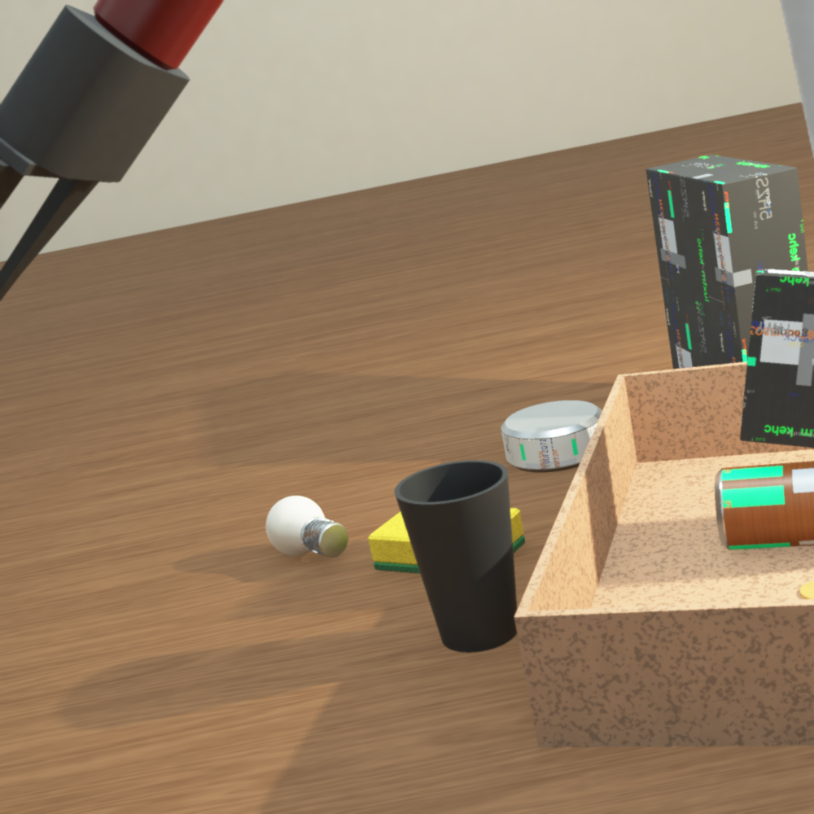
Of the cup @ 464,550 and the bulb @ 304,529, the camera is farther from the bulb.
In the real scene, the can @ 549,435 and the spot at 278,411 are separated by 42.4 centimetres, point to point.
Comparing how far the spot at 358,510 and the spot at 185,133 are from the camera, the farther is the spot at 185,133.
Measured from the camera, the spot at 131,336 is 192.6 centimetres away.
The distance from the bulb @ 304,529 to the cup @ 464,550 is 22.2 centimetres.
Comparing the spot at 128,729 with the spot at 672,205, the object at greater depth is the spot at 672,205.
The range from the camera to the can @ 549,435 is 103.3 centimetres.
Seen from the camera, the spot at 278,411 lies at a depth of 137.6 centimetres.
